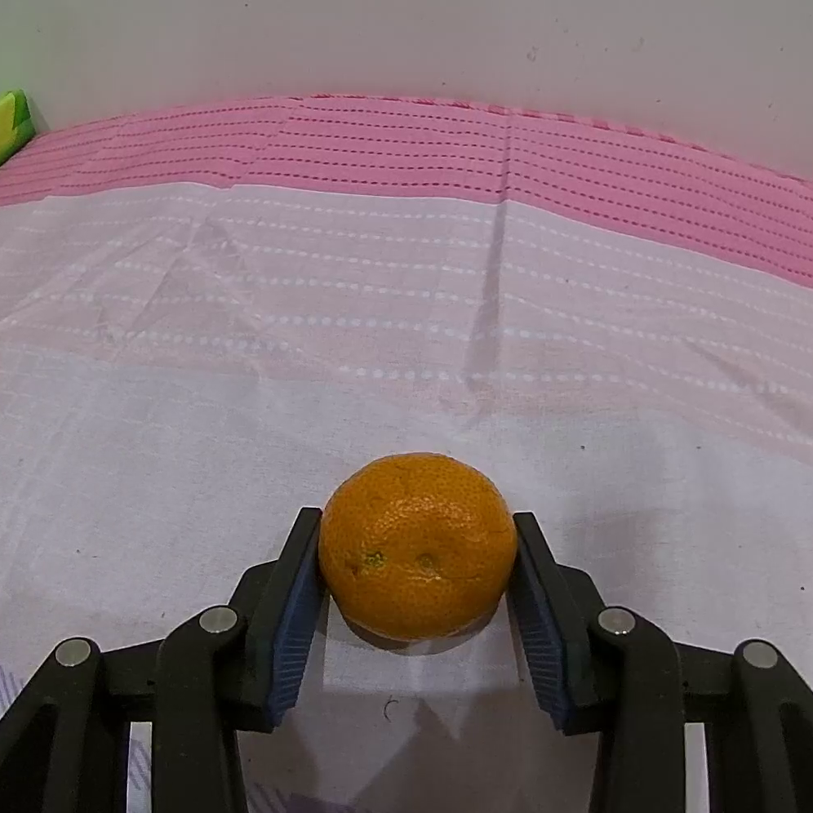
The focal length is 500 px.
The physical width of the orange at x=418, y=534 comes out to 4 centimeters.
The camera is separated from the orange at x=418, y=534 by 9 centimeters.
